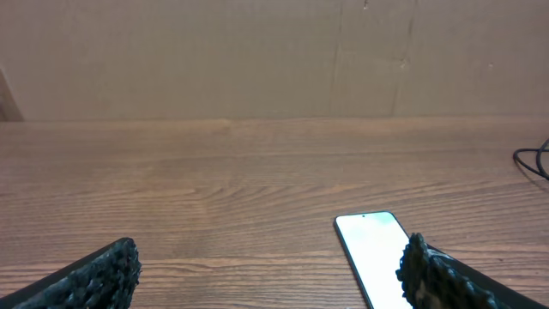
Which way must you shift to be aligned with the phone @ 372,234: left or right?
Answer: Right
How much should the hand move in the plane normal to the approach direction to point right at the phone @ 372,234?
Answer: 11.0cm to the right, 14.6cm down
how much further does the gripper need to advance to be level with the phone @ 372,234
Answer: 17.1cm
